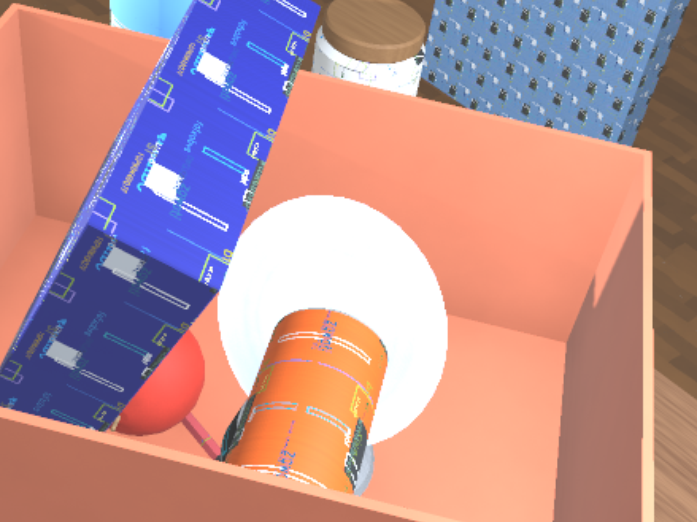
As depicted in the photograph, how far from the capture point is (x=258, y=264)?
62.1cm

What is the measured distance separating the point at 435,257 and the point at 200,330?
0.165 m

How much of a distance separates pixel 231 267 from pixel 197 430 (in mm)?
112

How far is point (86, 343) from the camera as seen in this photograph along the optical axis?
484 mm

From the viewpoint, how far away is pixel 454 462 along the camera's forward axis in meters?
0.669

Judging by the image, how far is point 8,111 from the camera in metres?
0.691

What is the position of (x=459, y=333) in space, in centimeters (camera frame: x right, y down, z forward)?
(7.7, 5.1, 75.2)

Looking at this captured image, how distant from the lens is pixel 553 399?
0.719m

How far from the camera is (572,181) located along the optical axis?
670 millimetres

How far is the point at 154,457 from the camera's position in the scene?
442 mm

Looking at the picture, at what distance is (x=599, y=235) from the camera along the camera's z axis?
2.272 feet

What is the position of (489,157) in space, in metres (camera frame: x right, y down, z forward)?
(0.087, -0.064, 0.671)

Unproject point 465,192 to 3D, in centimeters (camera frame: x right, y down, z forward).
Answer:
(7.5, -4.3, 69.2)

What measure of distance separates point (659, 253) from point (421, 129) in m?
1.650

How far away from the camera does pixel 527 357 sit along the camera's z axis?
74.4 centimetres
